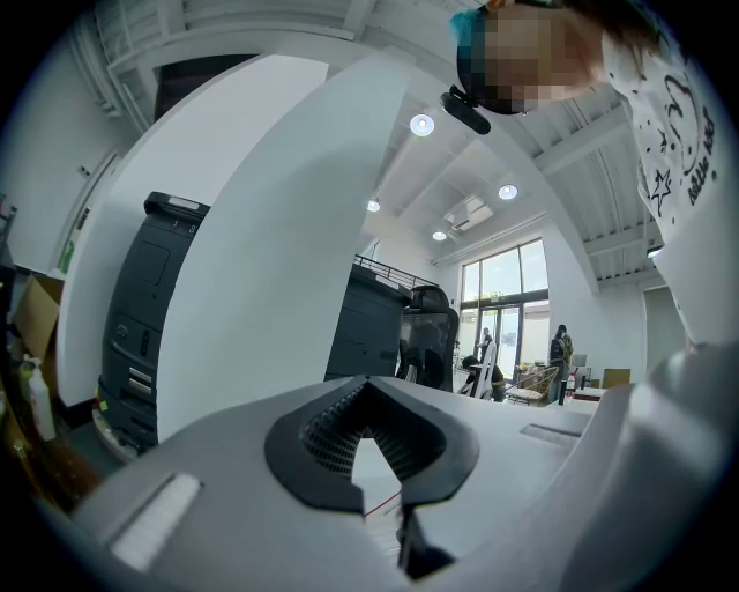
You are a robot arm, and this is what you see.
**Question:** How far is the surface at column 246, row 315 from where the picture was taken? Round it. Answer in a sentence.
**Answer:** The camera is 17 cm from the surface at column 246, row 315.

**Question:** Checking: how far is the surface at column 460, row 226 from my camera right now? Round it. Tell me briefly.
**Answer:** Roughly 532 cm.

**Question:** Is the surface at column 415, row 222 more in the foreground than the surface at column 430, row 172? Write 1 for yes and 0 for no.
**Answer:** 0

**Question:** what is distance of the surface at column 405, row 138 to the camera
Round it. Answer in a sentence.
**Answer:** The depth is 394 cm.

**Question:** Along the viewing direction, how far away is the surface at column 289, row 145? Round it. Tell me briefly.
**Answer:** Estimated at 21 cm.

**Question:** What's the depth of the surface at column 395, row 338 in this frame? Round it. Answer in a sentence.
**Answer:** The surface at column 395, row 338 sits about 80 cm away.

